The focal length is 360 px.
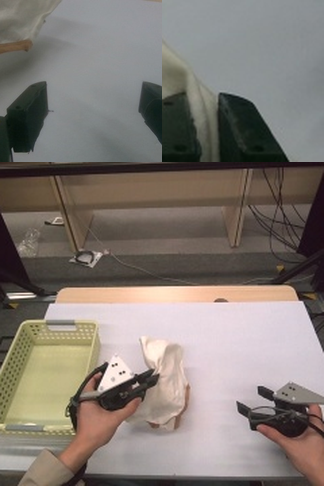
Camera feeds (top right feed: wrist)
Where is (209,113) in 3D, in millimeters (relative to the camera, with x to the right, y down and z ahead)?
(-11, 10, 113)

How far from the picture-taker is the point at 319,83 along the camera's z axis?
1.166 ft

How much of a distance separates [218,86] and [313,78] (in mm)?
92

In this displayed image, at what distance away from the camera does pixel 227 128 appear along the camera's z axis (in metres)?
0.092

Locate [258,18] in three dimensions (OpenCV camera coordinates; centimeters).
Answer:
(1.6, -7.3, 44.0)

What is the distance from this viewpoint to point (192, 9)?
443 millimetres

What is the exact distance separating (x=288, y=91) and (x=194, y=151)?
0.270m

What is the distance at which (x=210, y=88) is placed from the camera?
32.9cm

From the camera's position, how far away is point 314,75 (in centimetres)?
36.5

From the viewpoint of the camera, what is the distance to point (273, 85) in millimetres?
345

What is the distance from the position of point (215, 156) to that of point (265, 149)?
0.026m

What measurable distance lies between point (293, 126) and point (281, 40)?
13.1 centimetres

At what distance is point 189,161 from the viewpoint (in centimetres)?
7.4

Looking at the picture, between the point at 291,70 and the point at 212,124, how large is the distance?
26.4 centimetres

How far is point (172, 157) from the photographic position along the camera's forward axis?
7.3cm

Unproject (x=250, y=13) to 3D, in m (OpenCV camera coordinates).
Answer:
(0.007, -0.080, 0.447)

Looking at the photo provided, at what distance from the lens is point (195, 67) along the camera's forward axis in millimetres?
353
